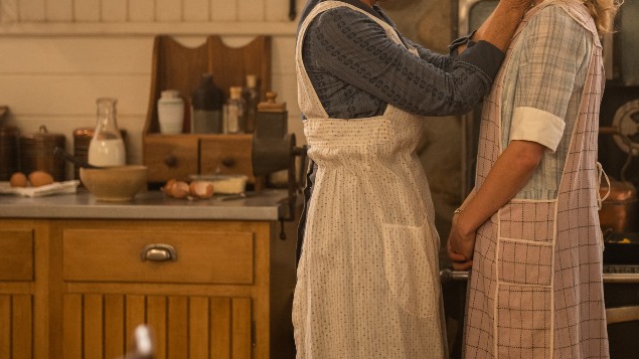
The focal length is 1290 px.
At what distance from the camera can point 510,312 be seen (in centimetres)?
252

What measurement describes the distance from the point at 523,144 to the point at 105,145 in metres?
1.47

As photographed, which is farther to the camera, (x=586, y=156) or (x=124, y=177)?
(x=124, y=177)

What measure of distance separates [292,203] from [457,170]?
65cm

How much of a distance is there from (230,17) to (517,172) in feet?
5.32

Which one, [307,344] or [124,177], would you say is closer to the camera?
[307,344]

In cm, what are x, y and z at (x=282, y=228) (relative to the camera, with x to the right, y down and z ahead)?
(-9, 12, 326)

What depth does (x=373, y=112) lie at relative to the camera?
8.72ft

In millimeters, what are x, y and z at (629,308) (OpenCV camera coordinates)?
(729, 303, 2982)

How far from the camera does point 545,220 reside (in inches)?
99.0

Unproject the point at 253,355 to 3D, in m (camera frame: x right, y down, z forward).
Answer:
(-0.17, 0.44, 3.24)

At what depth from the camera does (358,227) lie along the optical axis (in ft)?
8.71

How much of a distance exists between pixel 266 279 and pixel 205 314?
0.18 metres

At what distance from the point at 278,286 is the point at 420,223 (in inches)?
29.2

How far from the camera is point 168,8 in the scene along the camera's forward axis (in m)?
3.93

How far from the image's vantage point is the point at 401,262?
104 inches

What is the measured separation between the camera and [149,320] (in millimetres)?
3294

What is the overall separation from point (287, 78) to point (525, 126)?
1.51m

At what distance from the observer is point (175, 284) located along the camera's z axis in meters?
3.27

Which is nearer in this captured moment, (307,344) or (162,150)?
(307,344)

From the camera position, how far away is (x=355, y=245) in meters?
2.65
